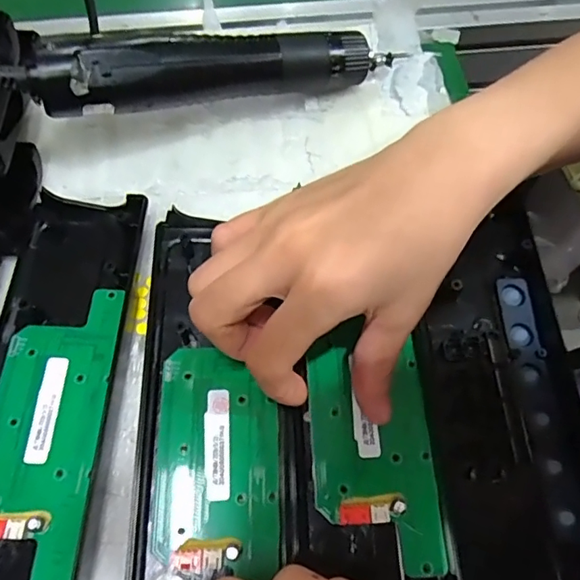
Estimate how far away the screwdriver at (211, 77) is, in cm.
29.9
